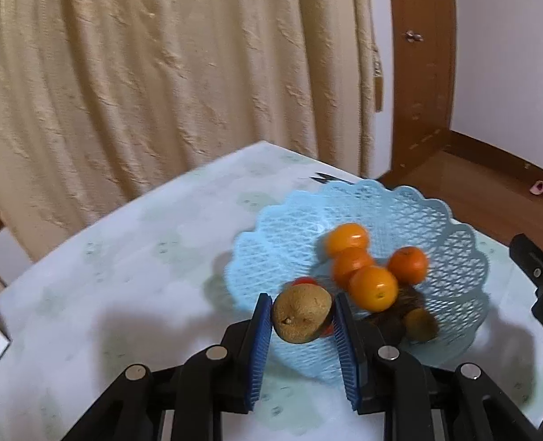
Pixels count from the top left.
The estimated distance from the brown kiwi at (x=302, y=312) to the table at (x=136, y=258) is 296 millimeters.
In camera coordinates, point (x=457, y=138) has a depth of 1879 millimeters.
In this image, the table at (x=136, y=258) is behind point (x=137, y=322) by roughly 80 millimeters.
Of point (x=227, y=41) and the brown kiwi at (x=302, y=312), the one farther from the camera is point (x=227, y=41).
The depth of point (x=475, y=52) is 1367 millimeters.
